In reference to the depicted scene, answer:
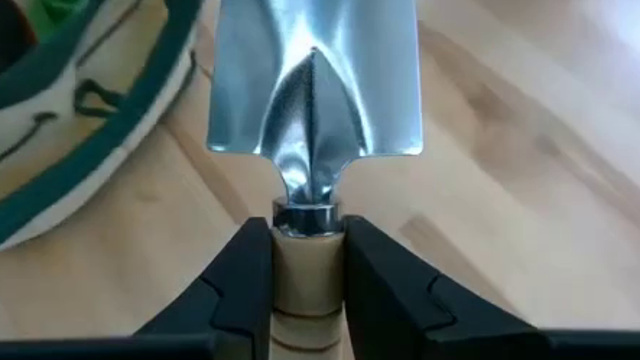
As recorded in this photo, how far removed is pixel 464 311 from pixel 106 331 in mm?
234

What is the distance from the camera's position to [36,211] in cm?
16.2

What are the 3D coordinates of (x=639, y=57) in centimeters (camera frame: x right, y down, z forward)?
(19.7, -7.7, 31.0)

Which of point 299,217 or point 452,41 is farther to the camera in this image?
point 452,41

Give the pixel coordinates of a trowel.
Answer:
(314, 49)

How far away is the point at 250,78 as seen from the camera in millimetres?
97

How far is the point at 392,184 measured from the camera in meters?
0.279

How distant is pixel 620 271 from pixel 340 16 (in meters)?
0.237

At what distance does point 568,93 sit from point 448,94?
0.233ft

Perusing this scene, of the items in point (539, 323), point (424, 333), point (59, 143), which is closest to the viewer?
point (424, 333)

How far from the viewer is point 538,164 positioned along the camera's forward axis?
0.931 feet

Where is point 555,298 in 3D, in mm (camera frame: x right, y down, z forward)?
(119, 60, 256)

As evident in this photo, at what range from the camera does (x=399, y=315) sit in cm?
7.1

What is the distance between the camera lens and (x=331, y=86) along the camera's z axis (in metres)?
0.097

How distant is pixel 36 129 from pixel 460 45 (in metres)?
0.255

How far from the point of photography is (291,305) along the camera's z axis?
0.326 feet

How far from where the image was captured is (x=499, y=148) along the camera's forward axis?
0.287 metres

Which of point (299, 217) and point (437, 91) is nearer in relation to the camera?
point (299, 217)
